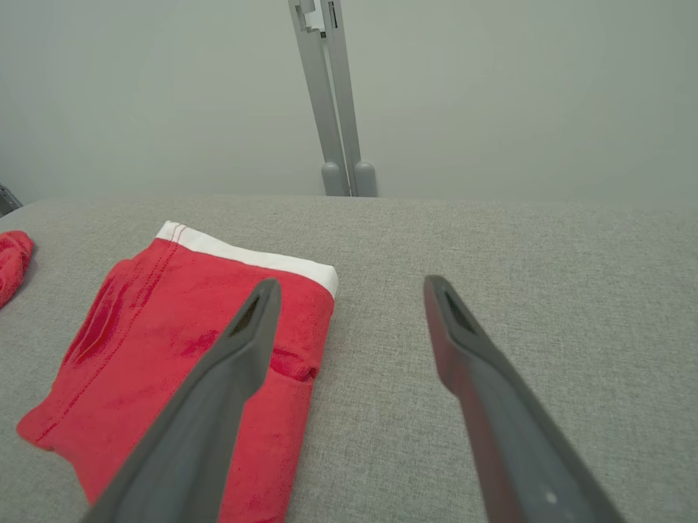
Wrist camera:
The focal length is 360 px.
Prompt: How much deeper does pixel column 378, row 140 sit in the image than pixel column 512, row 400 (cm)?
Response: 59.4 cm.

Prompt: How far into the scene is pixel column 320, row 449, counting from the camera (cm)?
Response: 20.0 cm.

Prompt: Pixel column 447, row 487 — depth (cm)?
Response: 18.0 cm.

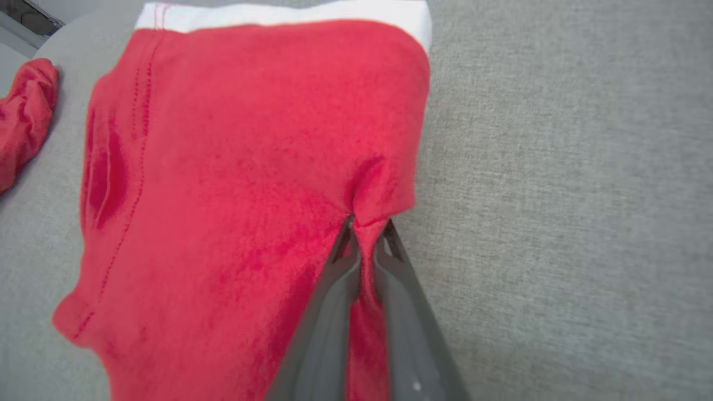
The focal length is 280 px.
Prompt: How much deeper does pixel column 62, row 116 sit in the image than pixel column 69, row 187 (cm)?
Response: 4.2 cm.

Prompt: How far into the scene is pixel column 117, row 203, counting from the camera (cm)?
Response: 13.9 cm.

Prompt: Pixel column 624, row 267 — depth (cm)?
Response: 10.1 cm.

